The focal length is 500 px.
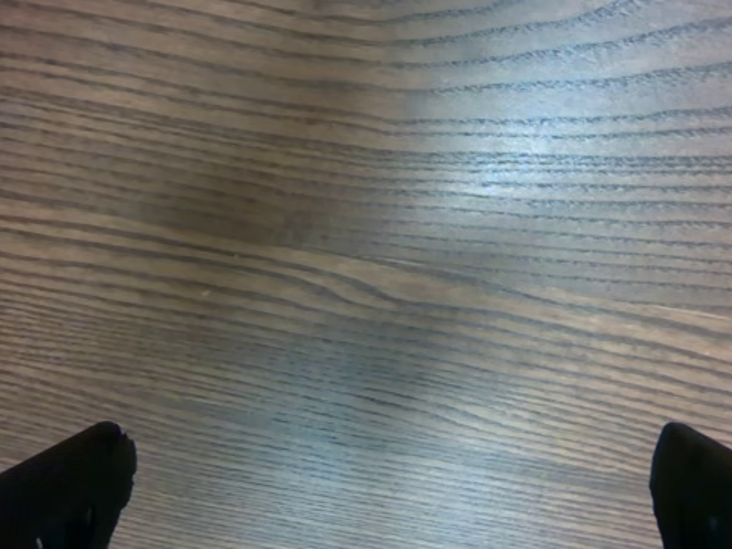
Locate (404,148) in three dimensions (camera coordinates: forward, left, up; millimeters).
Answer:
(177, -14, 45)

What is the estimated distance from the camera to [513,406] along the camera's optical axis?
19.8 centimetres

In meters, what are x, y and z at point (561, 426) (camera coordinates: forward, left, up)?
(0.198, -0.080, -0.062)

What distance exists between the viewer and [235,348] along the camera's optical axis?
201mm

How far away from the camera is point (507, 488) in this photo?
0.207 meters

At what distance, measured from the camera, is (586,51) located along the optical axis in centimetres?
16.5

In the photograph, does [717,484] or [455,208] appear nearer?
[717,484]

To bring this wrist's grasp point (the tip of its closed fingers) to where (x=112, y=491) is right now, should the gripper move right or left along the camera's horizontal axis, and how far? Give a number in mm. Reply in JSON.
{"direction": "left", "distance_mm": 50}

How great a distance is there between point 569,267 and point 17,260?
21.5 cm

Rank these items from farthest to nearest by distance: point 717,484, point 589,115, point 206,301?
1. point 206,301
2. point 589,115
3. point 717,484

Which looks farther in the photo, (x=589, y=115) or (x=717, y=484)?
(x=589, y=115)

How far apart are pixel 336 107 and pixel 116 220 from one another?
0.095 meters

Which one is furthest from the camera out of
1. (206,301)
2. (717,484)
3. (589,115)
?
(206,301)

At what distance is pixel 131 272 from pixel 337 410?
0.324 feet

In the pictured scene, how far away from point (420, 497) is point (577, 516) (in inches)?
2.67

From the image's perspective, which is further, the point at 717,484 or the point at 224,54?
the point at 224,54

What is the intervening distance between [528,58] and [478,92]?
0.020 m

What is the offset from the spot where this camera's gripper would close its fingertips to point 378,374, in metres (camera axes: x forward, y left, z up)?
(0.104, -0.003, -0.006)

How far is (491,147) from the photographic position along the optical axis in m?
0.175

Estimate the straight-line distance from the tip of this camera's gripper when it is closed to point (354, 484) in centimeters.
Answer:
13.0

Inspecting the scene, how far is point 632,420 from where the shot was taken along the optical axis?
19.5 cm

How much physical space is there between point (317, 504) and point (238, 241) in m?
0.119

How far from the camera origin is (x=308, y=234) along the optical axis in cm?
18.7

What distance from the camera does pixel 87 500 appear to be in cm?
8.7

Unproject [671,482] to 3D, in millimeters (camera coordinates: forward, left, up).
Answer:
(79, -50, -34)

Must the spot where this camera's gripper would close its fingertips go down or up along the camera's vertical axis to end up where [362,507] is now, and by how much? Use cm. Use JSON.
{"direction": "down", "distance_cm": 6.7}

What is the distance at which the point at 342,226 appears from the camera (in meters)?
0.186
